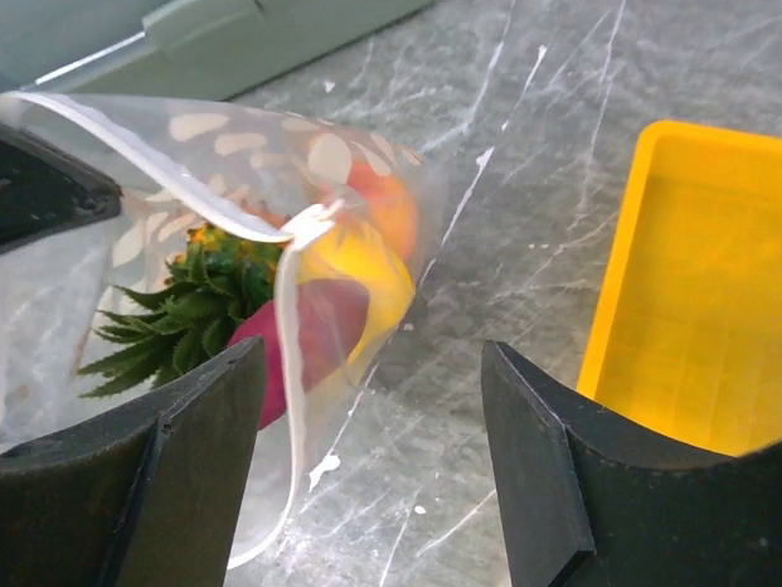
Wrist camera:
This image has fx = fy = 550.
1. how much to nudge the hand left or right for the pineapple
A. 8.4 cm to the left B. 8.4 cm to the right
A
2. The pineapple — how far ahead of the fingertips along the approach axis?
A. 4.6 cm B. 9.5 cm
B
